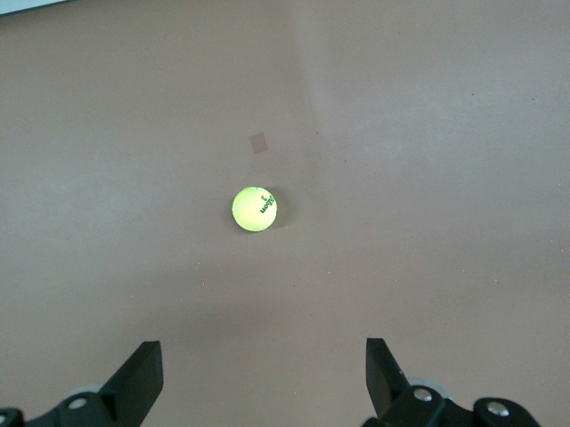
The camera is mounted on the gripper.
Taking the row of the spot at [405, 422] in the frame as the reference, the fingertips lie above it.
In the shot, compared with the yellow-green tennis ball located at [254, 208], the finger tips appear lower.
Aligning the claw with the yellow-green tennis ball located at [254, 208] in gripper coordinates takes 3.9 centimeters left and 4.5 centimeters up.
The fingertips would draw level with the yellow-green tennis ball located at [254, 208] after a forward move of 34.8 centimeters.
